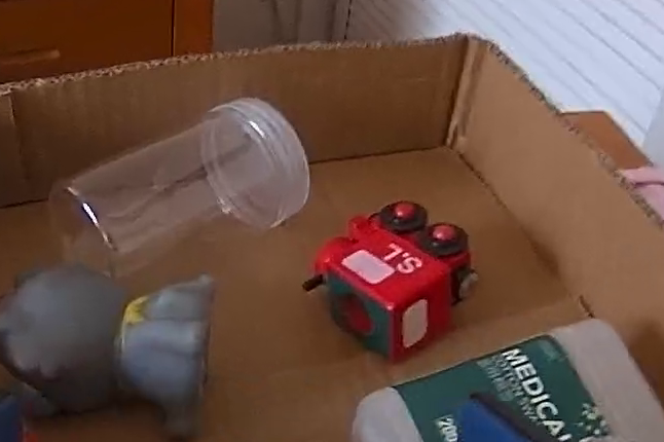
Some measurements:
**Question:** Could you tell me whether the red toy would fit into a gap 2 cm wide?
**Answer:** no

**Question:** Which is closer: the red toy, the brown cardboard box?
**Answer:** the red toy

